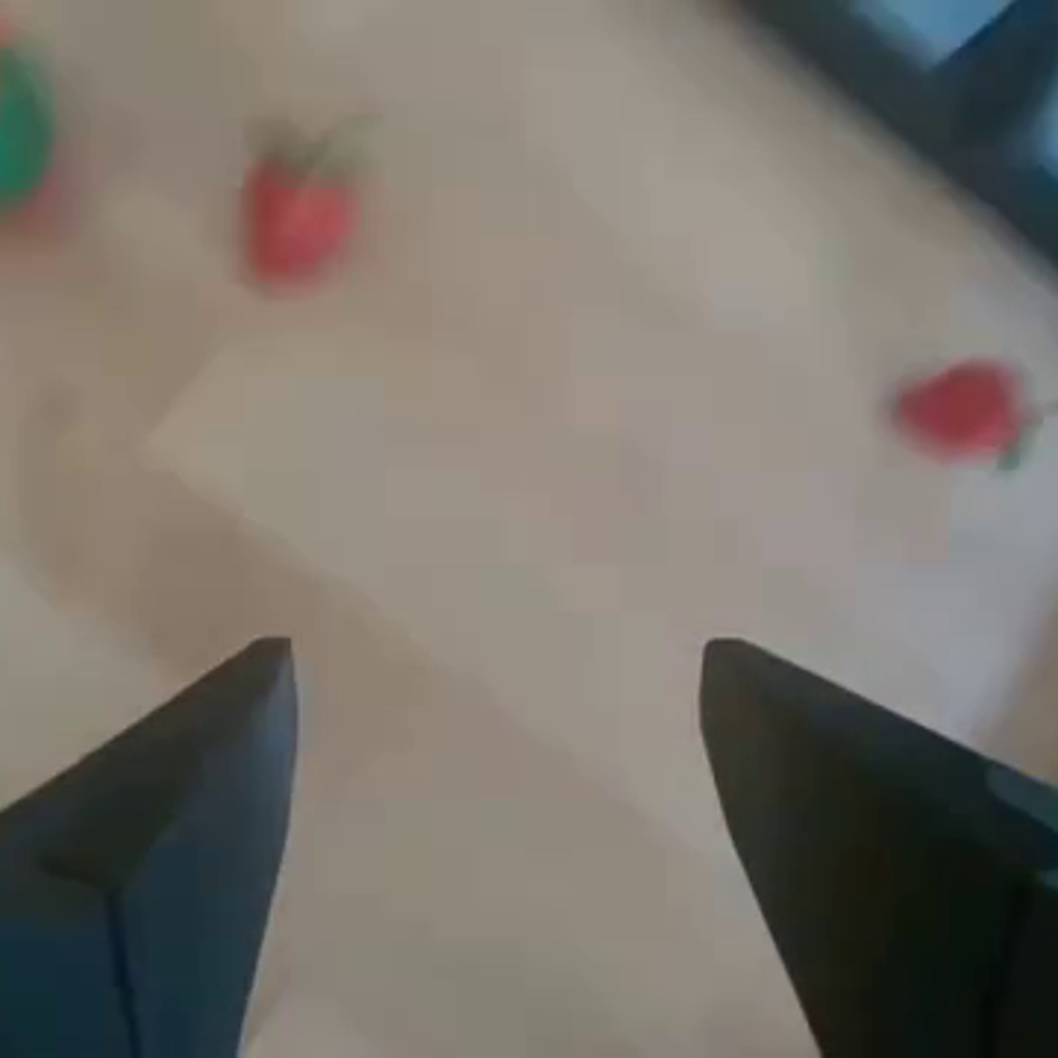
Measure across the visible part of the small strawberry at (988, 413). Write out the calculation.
Physical size ≈ 3.0 cm
Edge pixels: (974, 456), (1004, 367)
Size in the image = sqrt((1004 - 974)^2 + (456 - 367)^2) = 94 px
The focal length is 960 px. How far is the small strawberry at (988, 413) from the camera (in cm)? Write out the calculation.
Distance from the camera = focal length * physical size / size in the image = 960 * 3.0 / 94 = 30.6 cm
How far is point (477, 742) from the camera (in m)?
0.278
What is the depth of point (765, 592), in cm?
29.7
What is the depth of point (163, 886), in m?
0.065
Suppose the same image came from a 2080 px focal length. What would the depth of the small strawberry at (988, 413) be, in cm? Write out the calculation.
Distance from the camera = focal length * physical size / size in the image = 2080 * 3.0 / 94 = 66.4 cm
